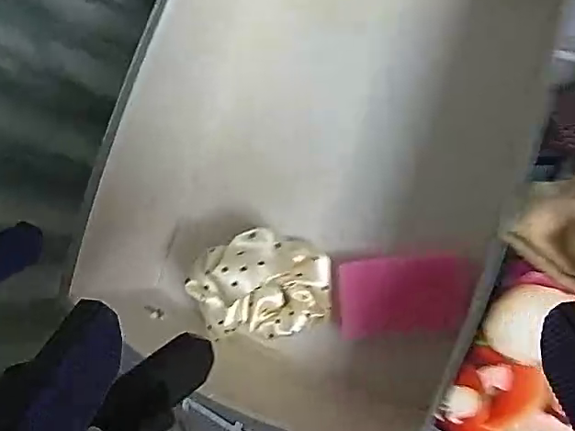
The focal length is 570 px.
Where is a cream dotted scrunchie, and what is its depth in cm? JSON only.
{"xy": [259, 284], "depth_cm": 28.8}
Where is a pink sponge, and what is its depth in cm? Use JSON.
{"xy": [400, 293], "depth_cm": 29.9}
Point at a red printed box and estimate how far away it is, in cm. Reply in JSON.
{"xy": [516, 395], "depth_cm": 23.1}
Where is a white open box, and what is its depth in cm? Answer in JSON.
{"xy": [176, 37], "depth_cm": 30.8}
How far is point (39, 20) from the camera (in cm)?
62.9
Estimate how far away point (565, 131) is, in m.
0.27
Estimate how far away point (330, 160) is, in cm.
34.6
